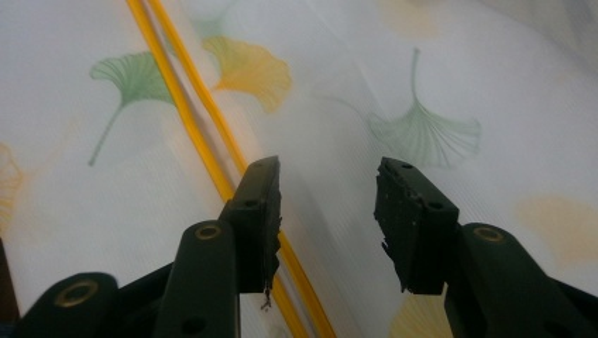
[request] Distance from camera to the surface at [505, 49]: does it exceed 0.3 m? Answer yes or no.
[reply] no
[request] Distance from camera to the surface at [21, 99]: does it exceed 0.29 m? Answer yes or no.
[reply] no
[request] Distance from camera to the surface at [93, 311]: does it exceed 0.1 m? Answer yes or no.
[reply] no
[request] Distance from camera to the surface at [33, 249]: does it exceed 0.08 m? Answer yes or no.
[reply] yes
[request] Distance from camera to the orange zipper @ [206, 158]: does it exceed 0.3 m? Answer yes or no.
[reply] no
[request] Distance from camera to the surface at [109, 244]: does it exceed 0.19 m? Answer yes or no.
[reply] no
